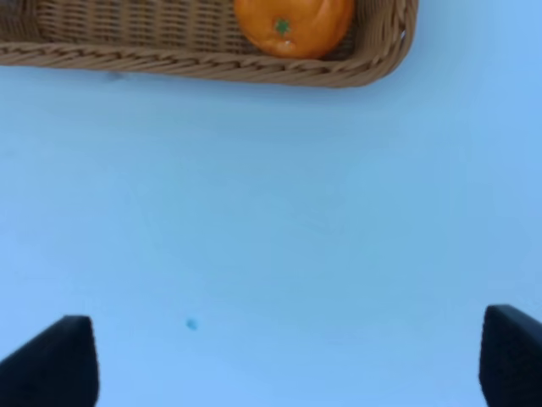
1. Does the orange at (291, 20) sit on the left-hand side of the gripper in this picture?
Nope.
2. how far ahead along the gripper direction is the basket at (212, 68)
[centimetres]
About 24.4 centimetres.
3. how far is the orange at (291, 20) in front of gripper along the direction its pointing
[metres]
About 0.255 metres.
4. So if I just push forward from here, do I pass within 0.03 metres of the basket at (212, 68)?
Nope.
